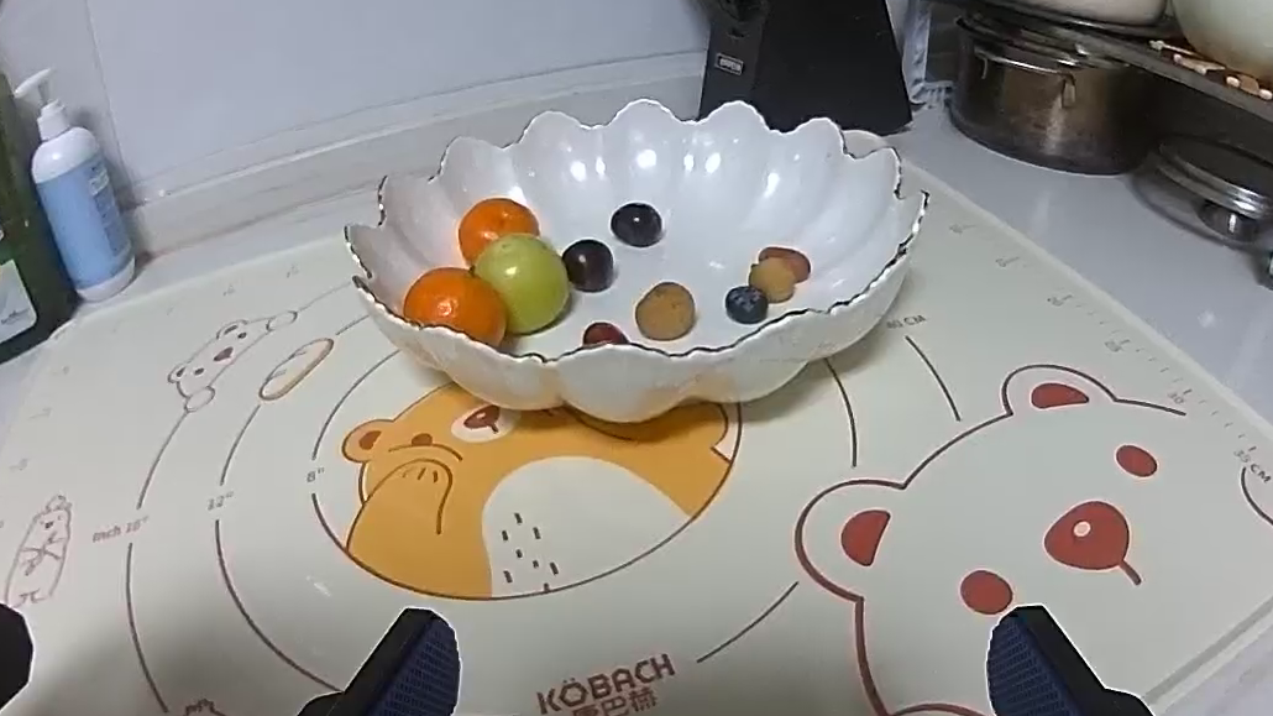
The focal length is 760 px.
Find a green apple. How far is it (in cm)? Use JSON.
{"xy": [524, 282], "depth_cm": 35.2}
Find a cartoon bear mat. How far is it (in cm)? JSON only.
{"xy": [1245, 532], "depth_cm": 27.2}
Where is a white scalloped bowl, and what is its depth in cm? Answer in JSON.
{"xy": [712, 173], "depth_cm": 46.7}
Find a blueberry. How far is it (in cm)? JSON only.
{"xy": [745, 301], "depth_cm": 37.3}
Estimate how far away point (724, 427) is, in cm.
33.2
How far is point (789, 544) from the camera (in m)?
0.280
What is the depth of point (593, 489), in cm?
30.3
